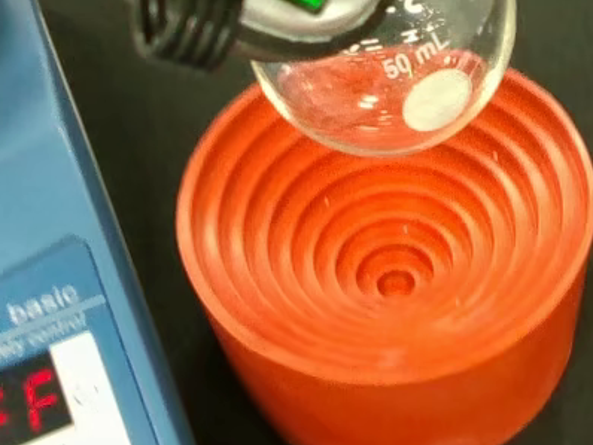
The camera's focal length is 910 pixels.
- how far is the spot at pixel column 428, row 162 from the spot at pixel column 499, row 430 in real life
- 69 millimeters
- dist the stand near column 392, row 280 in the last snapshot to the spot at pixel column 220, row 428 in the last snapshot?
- 59 millimeters
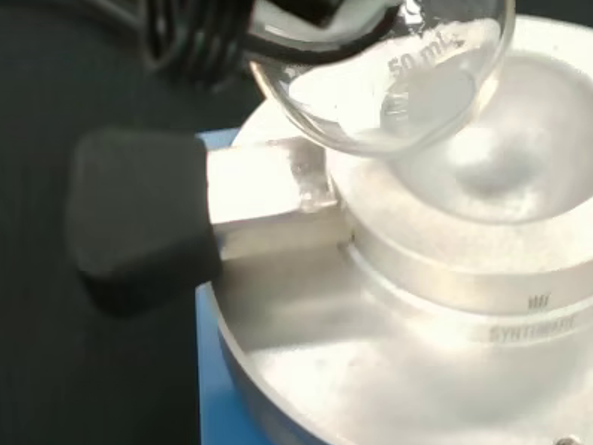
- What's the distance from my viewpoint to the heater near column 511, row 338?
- 195 millimeters
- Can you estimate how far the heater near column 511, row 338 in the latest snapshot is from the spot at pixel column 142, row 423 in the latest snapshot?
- 144 millimeters
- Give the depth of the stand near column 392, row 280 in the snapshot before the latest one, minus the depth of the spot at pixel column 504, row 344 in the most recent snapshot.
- 41 millimeters
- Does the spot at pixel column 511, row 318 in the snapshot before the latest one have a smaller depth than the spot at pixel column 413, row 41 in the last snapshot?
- No
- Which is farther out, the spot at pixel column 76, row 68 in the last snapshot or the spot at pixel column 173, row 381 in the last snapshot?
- The spot at pixel column 76, row 68 in the last snapshot
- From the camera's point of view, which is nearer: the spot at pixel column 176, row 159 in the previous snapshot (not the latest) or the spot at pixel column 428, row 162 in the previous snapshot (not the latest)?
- The spot at pixel column 428, row 162 in the previous snapshot (not the latest)
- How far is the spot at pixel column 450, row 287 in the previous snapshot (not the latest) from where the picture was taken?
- 220 millimeters
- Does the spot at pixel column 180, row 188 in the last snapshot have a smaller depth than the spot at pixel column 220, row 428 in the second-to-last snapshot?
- Yes
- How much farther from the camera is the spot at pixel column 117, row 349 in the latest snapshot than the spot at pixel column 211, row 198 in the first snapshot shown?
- 97 millimeters
